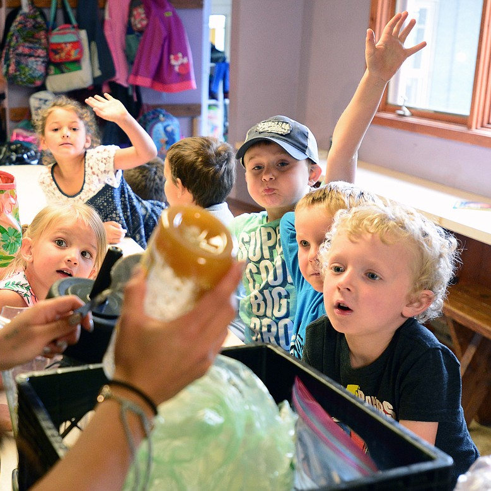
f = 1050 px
<question>I'd like the distance from the camera to the surface at [183, 307]. Use a full sentence.</question>
<answer>The distance from the camera to the surface at [183, 307] is 108 cm.</answer>
<question>Tell me the distance from the viewpoint to the honey inside jar at [194, 244]. Use a full sentence.</question>
<answer>The distance between the camera and the honey inside jar at [194, 244] comes out to 109 cm.</answer>
<question>How much distance lies between the surface at [276, 40] and the boy's dark t-shirt at [401, 382], point to point? Use a full sentence.</question>
<answer>A straight line from the surface at [276, 40] to the boy's dark t-shirt at [401, 382] would be 305 cm long.</answer>
<question>Tell me the distance from the camera to the blue backpack at [161, 129]. Use a full sentence.</question>
<answer>Looking through the camera, the blue backpack at [161, 129] is about 429 cm away.</answer>
<question>Which one is more in the foreground, the surface at [276, 40] or the surface at [372, 301]? Use a full sentence.</question>
<answer>Of the surface at [276, 40] and the surface at [372, 301], the lower depth value goes to the surface at [372, 301].</answer>
<question>Determine whether the boy's dark t-shirt at [401, 382] is positioned at a distance of less than 200 cm from the camera. Yes or no?</question>
<answer>yes</answer>
